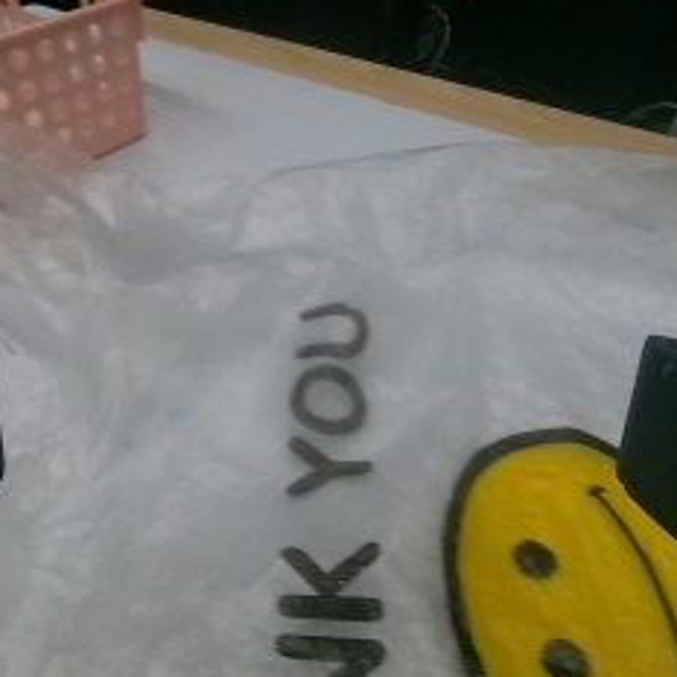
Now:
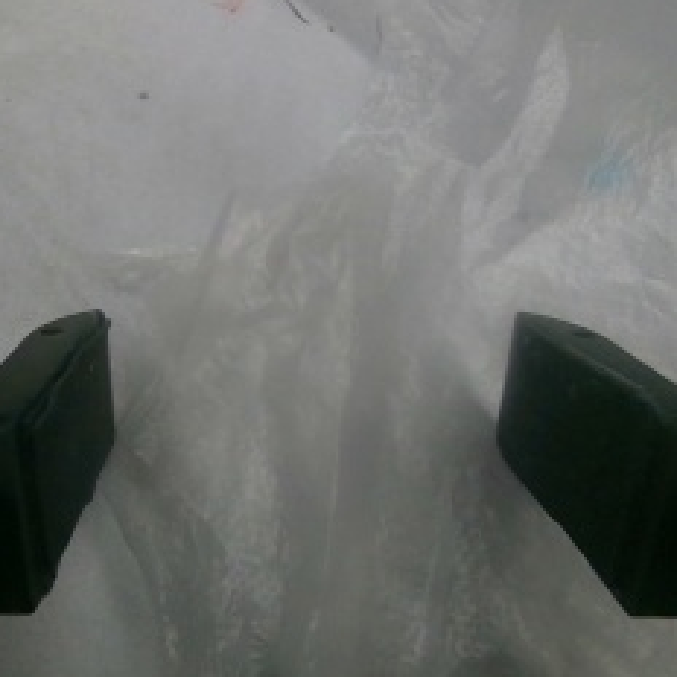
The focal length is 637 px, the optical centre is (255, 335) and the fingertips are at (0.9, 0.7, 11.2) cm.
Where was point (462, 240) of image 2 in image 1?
[84, 472]
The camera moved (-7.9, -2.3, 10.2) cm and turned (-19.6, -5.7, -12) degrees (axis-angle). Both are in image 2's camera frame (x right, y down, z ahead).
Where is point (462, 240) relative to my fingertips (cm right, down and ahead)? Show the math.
In image 1: (84, 472)
Lens distortion: small
With the camera's turn undone = (84, 472) rotated by (19.6, 5.7, 12) degrees = (150, 221)
Shift in x = 150 - 462 = -312 px
Pixels from centre = 150 - 255 = -105 px
Depth = (focal length * move right - pixels from centre * move ahead) / shift = (637 * (-7.9) - (-105) * 10.2) / (-312) = (-5032.3 - (-1071)) / (-312) = -3961.3 / (-312) = 12.7 cm
Right of the camera = (x - centre x) * depth / focal length = (462 - 255) * 12.7 / 637 = 4.1 cm
Down from the camera = (y - centre y) * depth / focal length = (240 - 335) * 12.7 / 637 = -1.9 cm
From the fingertips = (right, down, depth) - fingertips = (4.1, -1.9, 12.7) - (0.9, 0.7, 11.2) = (3.2, -2.6, 1.5) cm
If I closed now, would that point be between the fingertips? no
